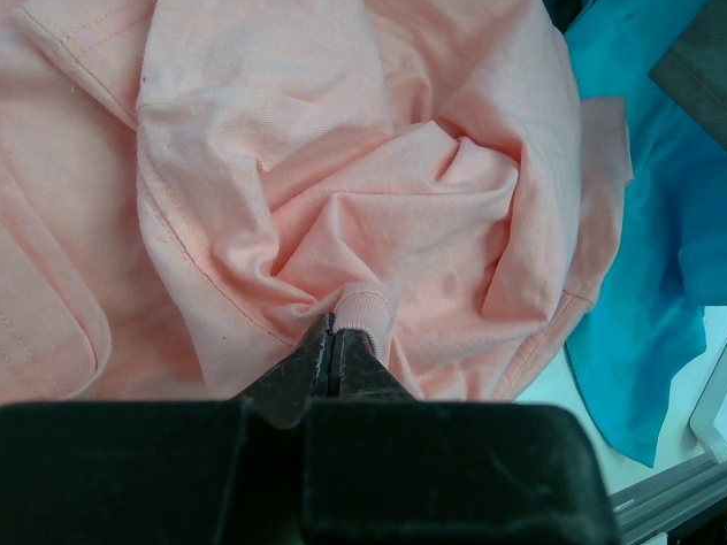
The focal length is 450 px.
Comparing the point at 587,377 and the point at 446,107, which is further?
the point at 587,377

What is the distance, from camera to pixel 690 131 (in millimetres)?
378

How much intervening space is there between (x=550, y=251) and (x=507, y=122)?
0.212 feet

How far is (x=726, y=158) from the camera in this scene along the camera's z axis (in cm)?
36.1

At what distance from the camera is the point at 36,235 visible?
0.537 feet

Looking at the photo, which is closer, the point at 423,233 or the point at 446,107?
the point at 423,233

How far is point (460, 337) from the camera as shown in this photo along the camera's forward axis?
0.679ft

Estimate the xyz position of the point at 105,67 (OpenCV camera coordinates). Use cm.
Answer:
(-9.6, -7.6, 16.5)

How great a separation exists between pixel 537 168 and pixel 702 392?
0.369 metres

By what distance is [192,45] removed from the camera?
15.7 centimetres

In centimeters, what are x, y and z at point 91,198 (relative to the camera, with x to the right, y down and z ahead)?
(-10.6, -2.9, 17.4)

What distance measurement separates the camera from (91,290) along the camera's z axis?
0.567ft

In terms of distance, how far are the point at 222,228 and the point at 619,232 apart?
0.227m

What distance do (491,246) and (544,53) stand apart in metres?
0.115

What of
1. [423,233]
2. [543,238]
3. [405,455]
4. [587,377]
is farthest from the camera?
[587,377]

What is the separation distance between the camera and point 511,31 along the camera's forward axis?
236 millimetres

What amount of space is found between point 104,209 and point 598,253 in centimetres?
25.8

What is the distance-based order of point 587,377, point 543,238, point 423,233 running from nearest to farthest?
point 423,233 → point 543,238 → point 587,377

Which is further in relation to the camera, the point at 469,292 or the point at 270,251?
the point at 469,292

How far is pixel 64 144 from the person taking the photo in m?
0.170

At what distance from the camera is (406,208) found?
0.589 ft

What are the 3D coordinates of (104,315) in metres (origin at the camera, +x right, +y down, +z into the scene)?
(-0.099, 0.016, 0.170)
